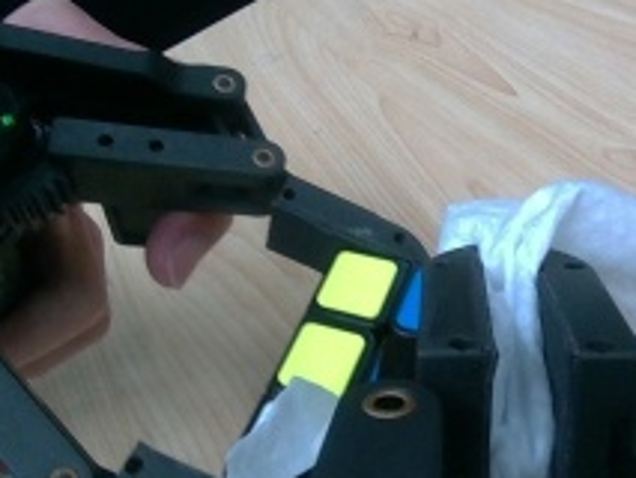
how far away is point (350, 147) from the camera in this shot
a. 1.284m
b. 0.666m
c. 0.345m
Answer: c
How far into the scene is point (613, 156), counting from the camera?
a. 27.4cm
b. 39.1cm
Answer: a
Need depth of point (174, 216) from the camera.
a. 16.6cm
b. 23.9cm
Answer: a
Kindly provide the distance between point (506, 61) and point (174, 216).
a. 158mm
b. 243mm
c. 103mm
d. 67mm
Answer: b
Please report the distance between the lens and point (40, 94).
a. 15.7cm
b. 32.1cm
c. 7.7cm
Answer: a
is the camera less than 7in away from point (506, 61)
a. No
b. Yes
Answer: a
